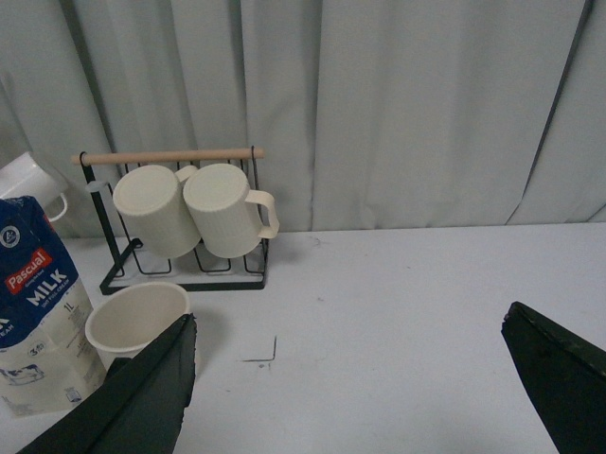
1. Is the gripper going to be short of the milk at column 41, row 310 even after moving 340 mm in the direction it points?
No.
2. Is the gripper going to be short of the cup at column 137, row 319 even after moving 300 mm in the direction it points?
No.
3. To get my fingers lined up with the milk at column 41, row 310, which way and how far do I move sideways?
Left 223 mm.
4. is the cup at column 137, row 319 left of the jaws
Yes.
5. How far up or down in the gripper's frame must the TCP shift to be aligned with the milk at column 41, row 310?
Down 139 mm.
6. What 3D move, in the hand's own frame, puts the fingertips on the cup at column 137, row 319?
Left 186 mm, down 213 mm and forward 225 mm.
